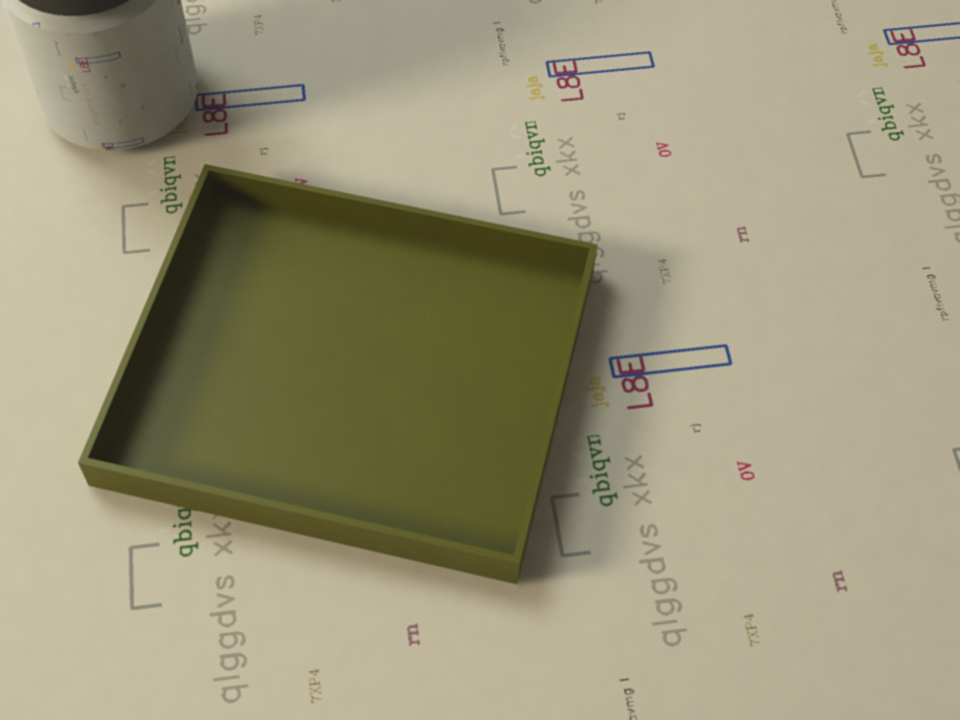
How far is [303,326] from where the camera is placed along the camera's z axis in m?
0.649

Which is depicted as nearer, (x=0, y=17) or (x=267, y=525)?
(x=267, y=525)

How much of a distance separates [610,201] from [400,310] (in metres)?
0.113

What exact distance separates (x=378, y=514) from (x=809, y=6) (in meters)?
0.348

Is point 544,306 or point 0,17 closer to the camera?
point 544,306

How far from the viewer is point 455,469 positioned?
614 mm

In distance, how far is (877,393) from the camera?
2.099 feet

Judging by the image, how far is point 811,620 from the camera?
58.7 cm

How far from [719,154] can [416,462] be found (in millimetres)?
214

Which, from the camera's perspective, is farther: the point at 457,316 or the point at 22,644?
the point at 457,316

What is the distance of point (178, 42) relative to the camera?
67.0 cm

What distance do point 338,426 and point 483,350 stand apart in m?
0.071

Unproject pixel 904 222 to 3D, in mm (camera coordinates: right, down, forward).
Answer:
(193, -62, 686)

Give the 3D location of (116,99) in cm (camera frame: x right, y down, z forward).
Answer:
(-16.0, -11.5, 66.4)

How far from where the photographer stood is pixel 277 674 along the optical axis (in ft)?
1.877

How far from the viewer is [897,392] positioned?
0.640 metres

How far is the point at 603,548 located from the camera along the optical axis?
23.66 inches
